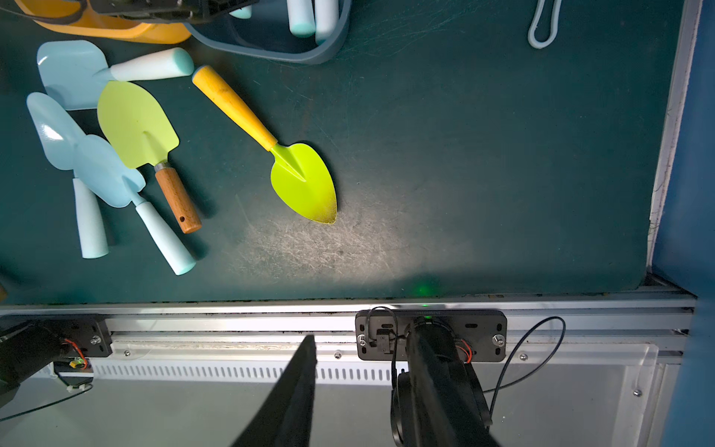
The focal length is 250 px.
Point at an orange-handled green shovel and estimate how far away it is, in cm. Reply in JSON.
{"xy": [302, 181], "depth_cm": 31.3}
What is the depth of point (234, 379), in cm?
40.4
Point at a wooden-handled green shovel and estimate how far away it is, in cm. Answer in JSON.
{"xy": [140, 127], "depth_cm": 31.4}
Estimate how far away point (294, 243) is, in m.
0.339
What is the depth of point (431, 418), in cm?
8.4
